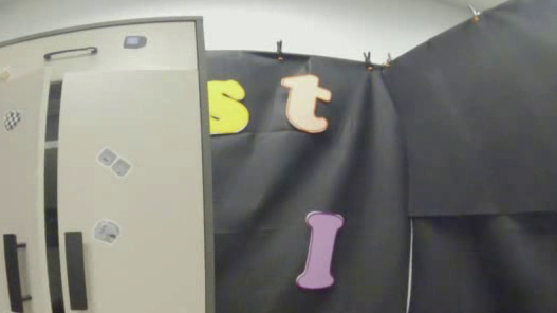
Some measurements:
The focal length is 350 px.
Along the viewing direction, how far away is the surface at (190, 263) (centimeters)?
51.8 cm

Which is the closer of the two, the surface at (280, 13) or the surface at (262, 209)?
The surface at (262, 209)

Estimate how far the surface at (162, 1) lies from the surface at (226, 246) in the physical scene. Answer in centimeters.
139.0 cm

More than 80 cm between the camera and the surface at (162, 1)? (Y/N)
Y

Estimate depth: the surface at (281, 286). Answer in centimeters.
109.1 cm

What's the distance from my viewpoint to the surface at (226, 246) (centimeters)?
108.5 cm

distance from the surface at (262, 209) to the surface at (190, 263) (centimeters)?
64.8 cm

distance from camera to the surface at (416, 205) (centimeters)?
123.4 cm

